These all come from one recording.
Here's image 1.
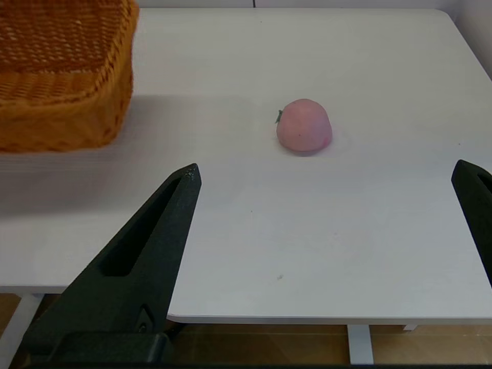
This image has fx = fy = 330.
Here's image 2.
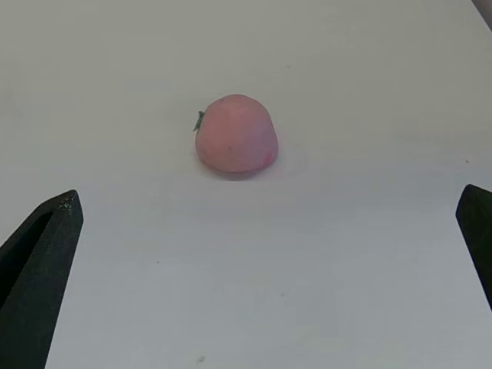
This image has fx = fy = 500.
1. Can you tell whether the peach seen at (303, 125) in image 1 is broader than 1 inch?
Yes.
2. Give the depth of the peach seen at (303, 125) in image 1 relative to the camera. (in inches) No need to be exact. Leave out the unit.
15
